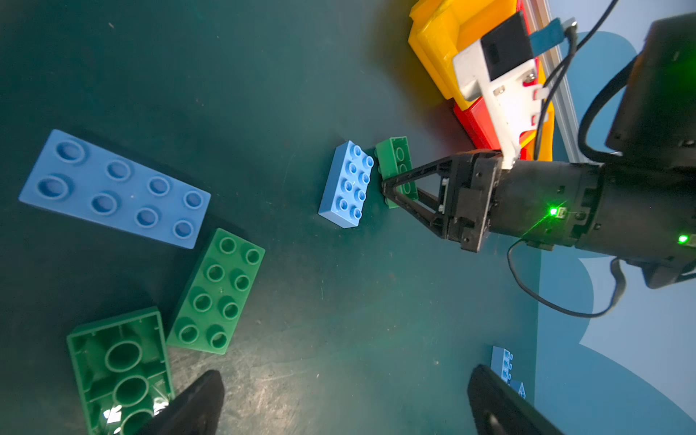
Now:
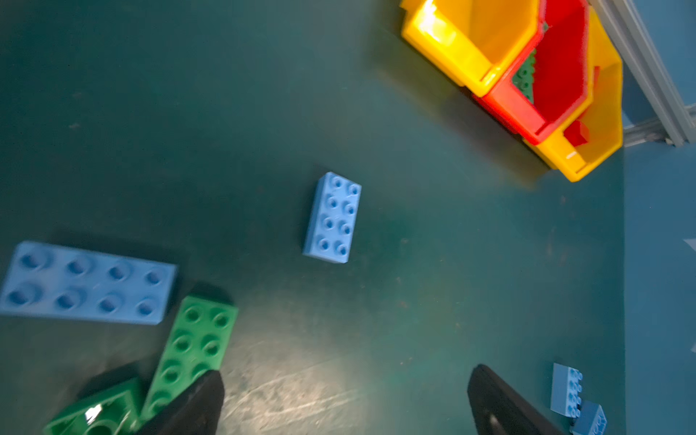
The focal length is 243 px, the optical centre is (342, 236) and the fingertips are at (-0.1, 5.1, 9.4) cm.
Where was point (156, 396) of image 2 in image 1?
[184, 322]
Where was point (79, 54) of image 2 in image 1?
out of view
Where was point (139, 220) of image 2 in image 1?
[170, 142]
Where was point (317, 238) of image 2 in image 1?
[337, 198]
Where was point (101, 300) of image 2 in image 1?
[138, 212]
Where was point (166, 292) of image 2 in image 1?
[202, 219]
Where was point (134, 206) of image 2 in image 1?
[167, 126]
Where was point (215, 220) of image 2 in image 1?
[243, 162]
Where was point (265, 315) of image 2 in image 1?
[282, 265]
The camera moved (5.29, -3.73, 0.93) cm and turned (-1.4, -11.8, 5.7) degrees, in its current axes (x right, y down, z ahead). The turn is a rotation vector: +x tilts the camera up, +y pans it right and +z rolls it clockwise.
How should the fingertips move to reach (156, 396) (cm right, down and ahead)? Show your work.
Same point in image 1: (184, 322)
Lens distortion: small
Corrected for the turn = (184, 322) rotated by (1.4, 11.8, -5.7) degrees = (256, 319)
Disparity in x = 256 - 156 = 100 px
Pixels from centre = 256 - 342 = -86 px
Depth = (focal length * move right - pixels from centre * move ahead) / disparity = (243 * 5.29 - (-86) * 0.93) / 100 = (1285.47 - (-79.98)) / 100 = 1365.45 / 100 = 13.7 cm
Right of the camera: about -10.5 cm
Down from the camera: about 8.4 cm
Offset = (right, down, depth) - fingertips = (-10.5, 8.4, 13.7) - (-0.1, 5.1, 9.4) = (-10.4, 3.3, 4.3) cm
Between the fingers? no
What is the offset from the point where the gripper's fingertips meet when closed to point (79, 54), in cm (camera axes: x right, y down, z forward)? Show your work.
Same point in image 1: out of view, so can't triangulate
Depth by eye: about 14.6 cm
Right of the camera: about -15.8 cm
Down from the camera: about -10.3 cm
Offset = (right, down, depth) - fingertips = (-15.8, -10.3, 14.6) - (-0.1, 5.1, 9.4) = (-15.7, -15.4, 5.2) cm
Between the fingers? no
